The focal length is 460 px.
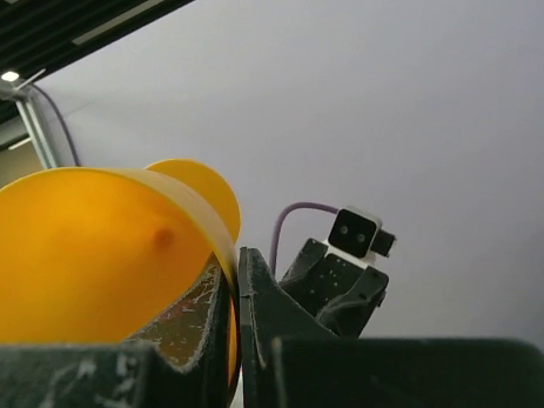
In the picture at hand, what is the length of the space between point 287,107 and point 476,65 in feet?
1.121

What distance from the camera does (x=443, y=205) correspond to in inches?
33.12

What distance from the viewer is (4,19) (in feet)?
8.339

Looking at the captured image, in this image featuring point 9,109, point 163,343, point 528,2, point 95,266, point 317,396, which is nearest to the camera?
point 317,396

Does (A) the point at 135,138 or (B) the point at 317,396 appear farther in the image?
(A) the point at 135,138

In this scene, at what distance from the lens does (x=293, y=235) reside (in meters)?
0.880

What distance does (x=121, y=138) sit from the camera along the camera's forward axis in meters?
0.916

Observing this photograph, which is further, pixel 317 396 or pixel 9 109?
pixel 9 109

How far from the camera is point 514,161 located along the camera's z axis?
0.820 metres

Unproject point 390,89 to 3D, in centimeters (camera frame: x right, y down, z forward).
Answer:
(21.5, -20.7, 83.9)

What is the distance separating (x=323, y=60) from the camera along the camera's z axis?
0.851 meters

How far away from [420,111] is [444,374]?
2.818 ft

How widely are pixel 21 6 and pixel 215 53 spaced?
2.243 metres

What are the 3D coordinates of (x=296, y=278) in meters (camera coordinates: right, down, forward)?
(0.020, 0.061, 0.386)

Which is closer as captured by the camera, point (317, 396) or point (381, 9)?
point (317, 396)

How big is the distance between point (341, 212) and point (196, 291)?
14.27 inches

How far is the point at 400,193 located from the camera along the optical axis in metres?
0.850

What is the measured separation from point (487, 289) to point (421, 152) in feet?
0.896

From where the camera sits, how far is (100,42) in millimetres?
3201

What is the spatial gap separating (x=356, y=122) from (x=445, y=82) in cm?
17.0

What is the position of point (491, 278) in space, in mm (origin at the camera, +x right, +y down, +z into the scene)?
(393, 132, 840)

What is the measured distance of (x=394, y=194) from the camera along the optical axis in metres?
0.851

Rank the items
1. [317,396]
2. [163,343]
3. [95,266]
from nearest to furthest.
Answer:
[317,396] → [163,343] → [95,266]
